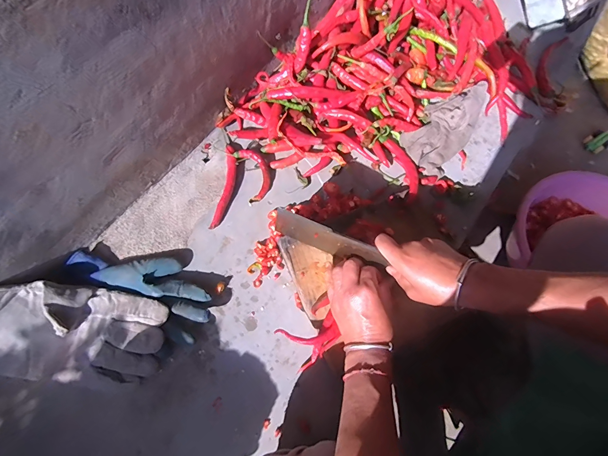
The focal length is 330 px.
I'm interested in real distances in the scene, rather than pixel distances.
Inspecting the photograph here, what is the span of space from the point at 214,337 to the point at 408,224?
0.338m

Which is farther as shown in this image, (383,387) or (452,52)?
(452,52)

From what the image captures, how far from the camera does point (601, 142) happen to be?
37.43 inches

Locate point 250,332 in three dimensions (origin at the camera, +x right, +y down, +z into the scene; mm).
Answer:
(-77, 151, 482)

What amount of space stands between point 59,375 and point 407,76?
72.7 centimetres

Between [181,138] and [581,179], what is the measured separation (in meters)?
0.859

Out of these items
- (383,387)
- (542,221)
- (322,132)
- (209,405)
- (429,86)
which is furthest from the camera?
(542,221)

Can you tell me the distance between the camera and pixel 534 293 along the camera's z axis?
0.314 metres

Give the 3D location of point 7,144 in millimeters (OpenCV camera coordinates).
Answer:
(-296, -84, 334)

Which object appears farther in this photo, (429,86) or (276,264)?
(429,86)

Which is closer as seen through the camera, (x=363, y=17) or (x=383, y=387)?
(x=383, y=387)

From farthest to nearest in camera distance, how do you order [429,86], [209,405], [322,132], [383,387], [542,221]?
[542,221]
[429,86]
[322,132]
[209,405]
[383,387]

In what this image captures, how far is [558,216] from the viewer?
2.524 feet

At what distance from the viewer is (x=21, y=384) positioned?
44.6 cm

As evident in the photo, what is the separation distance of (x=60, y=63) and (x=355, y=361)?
448 millimetres

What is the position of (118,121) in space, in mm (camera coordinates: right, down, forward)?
(-237, -136, 425)

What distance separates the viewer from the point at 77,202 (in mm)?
451

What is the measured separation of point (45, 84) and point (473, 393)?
88.6 centimetres

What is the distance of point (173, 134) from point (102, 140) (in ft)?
0.392

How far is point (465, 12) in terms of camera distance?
66.5 centimetres

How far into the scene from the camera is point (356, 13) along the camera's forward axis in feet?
2.009

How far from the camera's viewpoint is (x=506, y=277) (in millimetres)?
340

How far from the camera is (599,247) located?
0.481 meters
